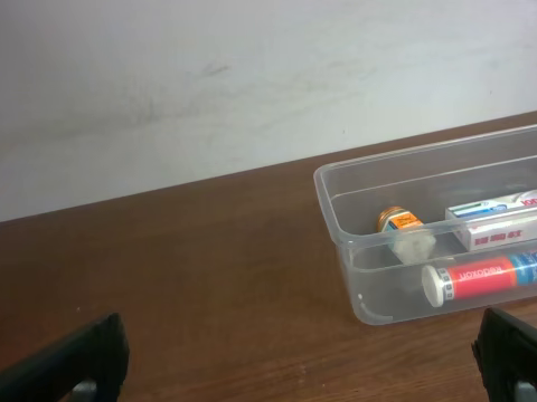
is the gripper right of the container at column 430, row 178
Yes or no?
No
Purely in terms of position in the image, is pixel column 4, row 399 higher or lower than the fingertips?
Lower
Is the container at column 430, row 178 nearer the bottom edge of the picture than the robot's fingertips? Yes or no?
No
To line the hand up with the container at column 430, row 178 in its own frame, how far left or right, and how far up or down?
Right: 12.6 cm / down: 6.9 cm
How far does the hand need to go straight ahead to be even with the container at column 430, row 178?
About 27.2 cm
